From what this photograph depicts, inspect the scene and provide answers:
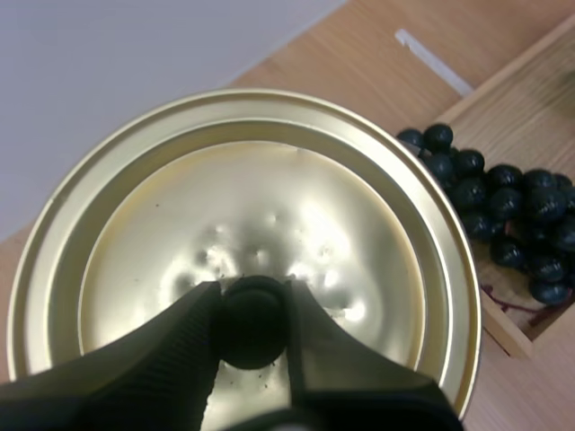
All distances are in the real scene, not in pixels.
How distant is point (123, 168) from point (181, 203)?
0.095 feet

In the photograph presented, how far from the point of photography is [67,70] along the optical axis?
320mm

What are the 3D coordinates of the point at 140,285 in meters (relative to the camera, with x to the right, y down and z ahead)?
(-0.067, 0.031, 0.153)

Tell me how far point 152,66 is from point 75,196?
0.212 meters

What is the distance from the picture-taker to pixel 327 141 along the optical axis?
0.159 m

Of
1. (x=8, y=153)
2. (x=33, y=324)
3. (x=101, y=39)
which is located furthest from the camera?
(x=101, y=39)

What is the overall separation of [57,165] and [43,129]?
40 millimetres

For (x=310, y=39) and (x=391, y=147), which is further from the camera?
(x=310, y=39)

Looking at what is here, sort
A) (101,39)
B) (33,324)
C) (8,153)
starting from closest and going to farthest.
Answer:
(33,324)
(8,153)
(101,39)

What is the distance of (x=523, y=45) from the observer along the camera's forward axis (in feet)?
1.019

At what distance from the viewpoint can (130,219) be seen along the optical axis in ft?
0.509

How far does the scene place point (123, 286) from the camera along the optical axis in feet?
0.500

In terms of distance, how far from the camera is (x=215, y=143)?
160 mm

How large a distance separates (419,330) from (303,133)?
104 millimetres

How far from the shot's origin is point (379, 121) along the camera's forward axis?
295 millimetres

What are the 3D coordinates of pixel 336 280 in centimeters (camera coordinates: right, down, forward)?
(1.9, 3.0, 15.7)

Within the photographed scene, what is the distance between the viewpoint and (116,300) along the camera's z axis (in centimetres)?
15.2

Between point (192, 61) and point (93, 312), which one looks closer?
point (93, 312)

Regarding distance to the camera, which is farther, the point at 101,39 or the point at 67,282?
the point at 101,39

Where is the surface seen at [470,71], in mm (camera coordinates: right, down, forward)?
(156, -127, 306)

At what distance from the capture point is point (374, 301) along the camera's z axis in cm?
15.7

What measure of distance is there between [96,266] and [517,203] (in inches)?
9.36

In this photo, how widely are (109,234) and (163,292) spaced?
3.5 cm
